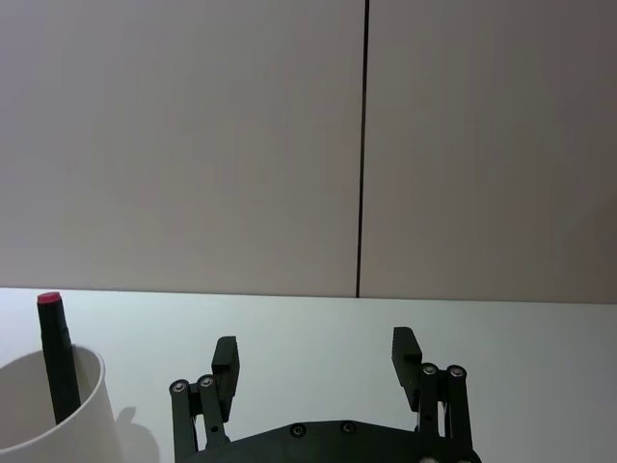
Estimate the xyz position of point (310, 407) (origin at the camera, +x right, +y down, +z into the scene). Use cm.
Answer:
(0.5, 18.0, 38.7)

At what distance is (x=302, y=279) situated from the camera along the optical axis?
520 mm

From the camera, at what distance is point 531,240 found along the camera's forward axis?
0.456 metres

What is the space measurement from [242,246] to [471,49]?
34.4 cm

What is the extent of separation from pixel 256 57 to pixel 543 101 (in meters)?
0.295

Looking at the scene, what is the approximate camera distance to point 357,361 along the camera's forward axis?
433 millimetres

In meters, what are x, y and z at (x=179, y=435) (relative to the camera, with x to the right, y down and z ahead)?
(-0.043, 0.069, 0.128)

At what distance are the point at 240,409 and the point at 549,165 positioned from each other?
0.419 m

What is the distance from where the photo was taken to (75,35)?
400 mm

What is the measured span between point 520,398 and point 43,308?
0.434 m

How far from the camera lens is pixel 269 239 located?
496mm

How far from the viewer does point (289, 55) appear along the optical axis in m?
0.387

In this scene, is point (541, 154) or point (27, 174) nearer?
point (541, 154)

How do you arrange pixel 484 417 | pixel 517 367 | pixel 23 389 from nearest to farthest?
pixel 23 389
pixel 484 417
pixel 517 367

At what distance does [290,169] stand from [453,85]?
19.5cm

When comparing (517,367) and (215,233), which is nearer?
(517,367)

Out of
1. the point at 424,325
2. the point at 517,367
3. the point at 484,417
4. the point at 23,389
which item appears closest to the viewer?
the point at 23,389

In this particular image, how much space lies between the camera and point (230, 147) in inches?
17.39

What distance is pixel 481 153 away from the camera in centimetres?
41.3

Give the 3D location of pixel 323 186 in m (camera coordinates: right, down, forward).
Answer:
(0.020, -0.054, 0.452)

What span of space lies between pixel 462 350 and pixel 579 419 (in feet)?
0.395

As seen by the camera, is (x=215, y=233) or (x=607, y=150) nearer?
(x=607, y=150)

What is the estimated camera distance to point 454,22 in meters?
0.356
